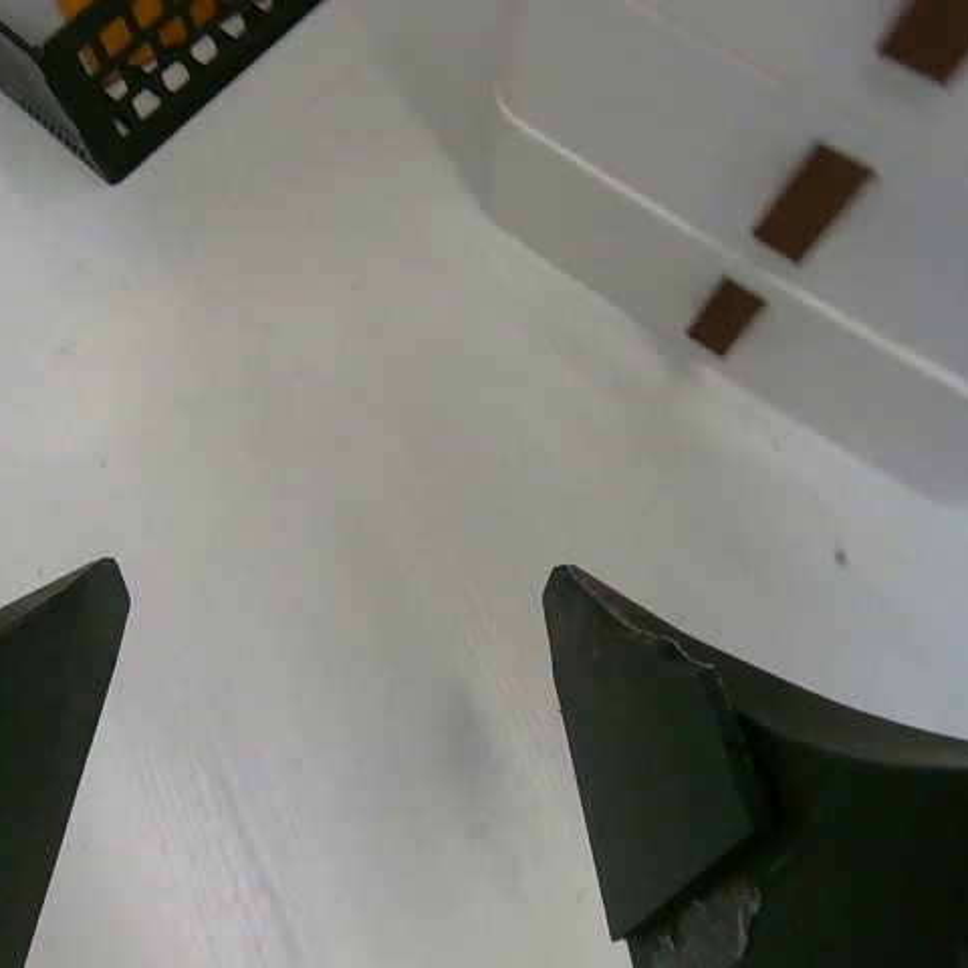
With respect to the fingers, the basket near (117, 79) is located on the left.
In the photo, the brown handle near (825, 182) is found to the right of the gripper.
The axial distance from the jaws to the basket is 0.327 m.
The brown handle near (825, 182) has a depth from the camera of 0.244 m.
